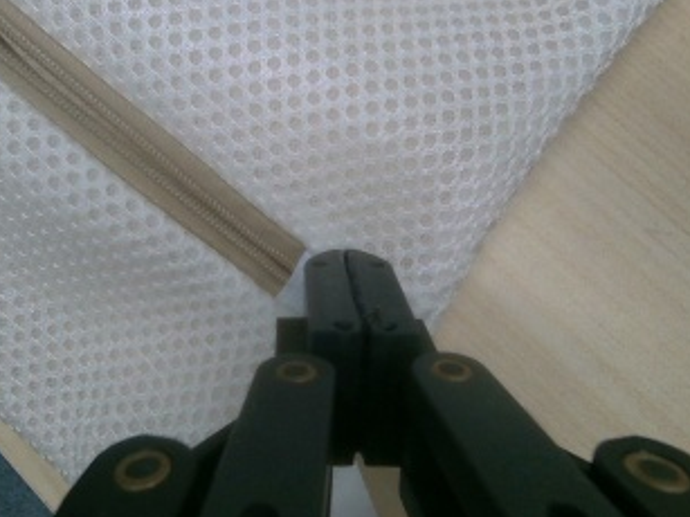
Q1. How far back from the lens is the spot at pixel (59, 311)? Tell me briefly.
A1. The spot at pixel (59, 311) sits 10.7 centimetres from the camera.

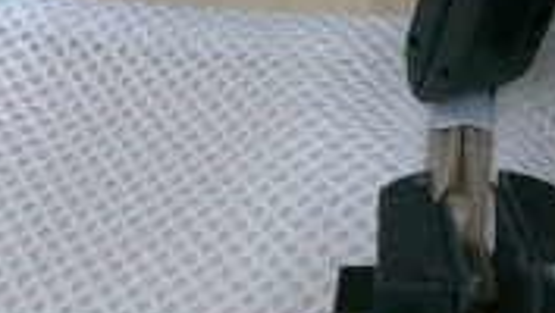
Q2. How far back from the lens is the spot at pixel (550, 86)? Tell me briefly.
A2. The spot at pixel (550, 86) sits 14.1 centimetres from the camera.

